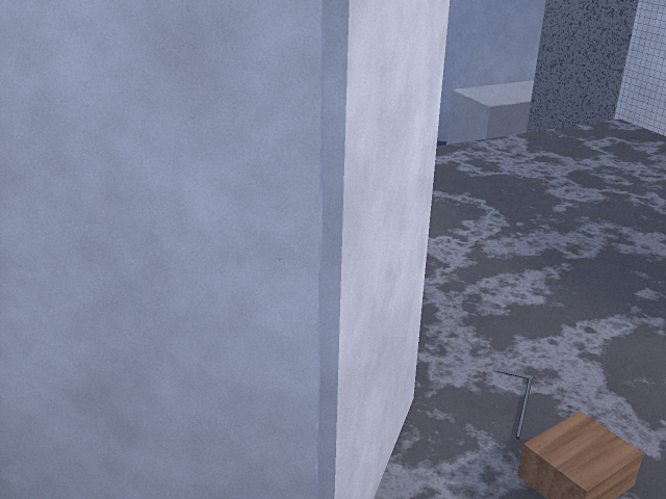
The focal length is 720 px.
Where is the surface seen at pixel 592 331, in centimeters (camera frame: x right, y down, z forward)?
(22.7, 7.1, 63.0)

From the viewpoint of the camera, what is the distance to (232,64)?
266mm

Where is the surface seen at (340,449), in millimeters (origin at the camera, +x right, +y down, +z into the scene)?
(4, 97, 347)

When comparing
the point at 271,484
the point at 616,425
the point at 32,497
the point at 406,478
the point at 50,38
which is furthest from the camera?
the point at 616,425

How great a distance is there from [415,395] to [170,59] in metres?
0.35

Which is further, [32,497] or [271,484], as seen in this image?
[32,497]

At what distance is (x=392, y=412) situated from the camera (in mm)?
468

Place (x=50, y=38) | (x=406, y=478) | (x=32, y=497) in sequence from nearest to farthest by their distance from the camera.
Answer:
(x=50, y=38) < (x=32, y=497) < (x=406, y=478)

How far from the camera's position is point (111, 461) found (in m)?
0.39

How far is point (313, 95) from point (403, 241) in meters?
0.16

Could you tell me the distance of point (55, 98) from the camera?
0.30 meters

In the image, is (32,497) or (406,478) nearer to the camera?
(32,497)

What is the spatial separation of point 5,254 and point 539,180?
73.7 cm

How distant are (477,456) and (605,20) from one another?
2.19m

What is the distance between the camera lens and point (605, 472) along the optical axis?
44.1 centimetres

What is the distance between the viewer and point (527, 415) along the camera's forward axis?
1.735ft

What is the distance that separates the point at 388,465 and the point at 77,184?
0.925ft

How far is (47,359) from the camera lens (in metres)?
0.38

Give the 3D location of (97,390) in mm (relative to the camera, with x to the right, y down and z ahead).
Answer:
(-122, 73, 372)

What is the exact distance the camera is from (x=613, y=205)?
0.88 m

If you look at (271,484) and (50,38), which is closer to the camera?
(50,38)

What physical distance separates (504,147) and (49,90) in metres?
0.85

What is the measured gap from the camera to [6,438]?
418 mm
